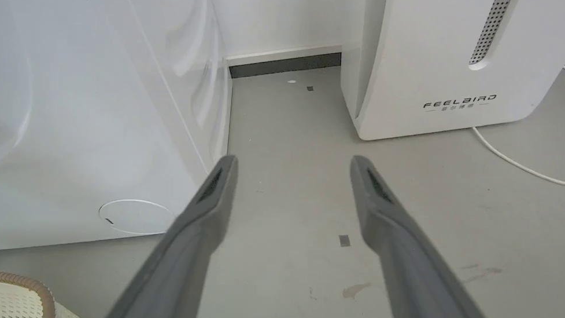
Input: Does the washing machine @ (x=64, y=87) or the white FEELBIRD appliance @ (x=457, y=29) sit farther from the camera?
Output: white FEELBIRD appliance
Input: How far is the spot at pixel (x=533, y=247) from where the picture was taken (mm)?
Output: 454
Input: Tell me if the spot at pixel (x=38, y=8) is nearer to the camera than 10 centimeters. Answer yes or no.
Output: no
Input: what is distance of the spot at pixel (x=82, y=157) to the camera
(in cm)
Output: 34.5
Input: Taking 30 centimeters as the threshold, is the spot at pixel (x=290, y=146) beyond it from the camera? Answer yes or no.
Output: yes
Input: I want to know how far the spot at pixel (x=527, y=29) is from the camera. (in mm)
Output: 427
